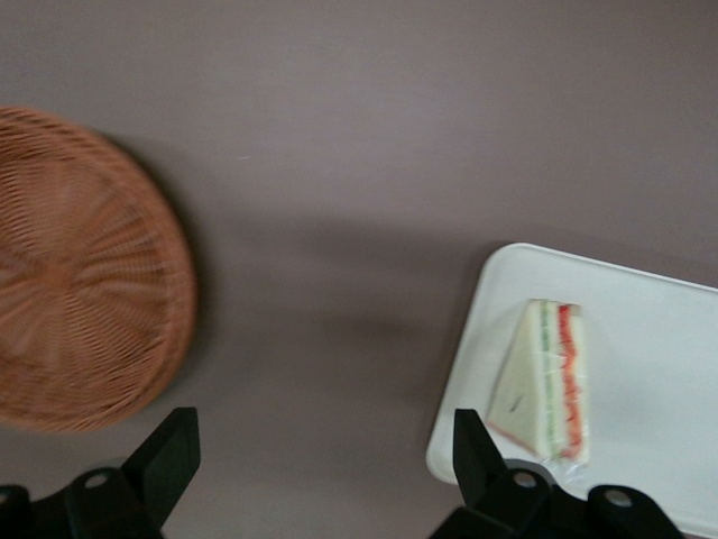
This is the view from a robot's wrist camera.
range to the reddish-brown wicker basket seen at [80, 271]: 16.4 inches.
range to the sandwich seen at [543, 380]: 14.5 inches.
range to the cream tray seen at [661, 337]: 16.7 inches.
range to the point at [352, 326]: 17.1 inches.
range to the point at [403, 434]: 18.2 inches.
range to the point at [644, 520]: 3.5 inches.
